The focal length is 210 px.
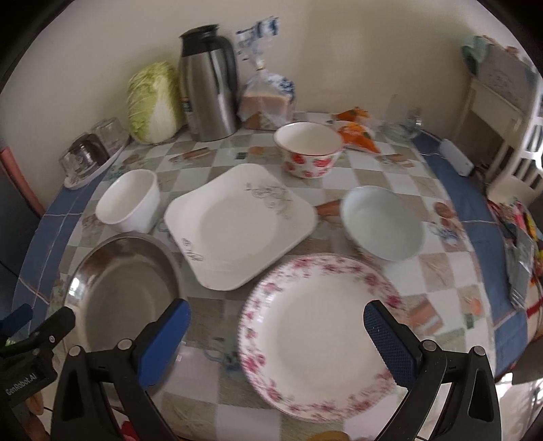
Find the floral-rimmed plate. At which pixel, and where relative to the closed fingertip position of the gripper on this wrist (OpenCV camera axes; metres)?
(322, 332), offset (0.050, 0.064, 0.075)

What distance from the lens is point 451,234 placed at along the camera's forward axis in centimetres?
27.3

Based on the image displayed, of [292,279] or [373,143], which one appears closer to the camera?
[292,279]

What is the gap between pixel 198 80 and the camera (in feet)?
1.028

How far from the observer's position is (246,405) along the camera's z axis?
0.537 ft

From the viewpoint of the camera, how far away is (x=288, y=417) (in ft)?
0.509

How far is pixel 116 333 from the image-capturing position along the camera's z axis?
197 millimetres

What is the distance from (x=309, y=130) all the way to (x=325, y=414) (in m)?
0.419

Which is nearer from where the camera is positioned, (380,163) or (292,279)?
(292,279)

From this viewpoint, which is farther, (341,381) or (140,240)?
(140,240)

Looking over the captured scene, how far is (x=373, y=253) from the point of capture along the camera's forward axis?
0.652ft

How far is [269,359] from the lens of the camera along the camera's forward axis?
188 mm

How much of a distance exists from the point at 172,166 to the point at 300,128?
26.8 centimetres

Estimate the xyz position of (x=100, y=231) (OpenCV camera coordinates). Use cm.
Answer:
(-33.0, -1.4, 29.2)

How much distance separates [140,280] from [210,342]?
13.4 cm

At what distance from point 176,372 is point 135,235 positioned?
0.618ft

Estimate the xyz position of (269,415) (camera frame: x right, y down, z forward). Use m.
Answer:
(-0.006, 0.181, 0.157)

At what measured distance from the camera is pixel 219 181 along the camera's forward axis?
1.011 ft
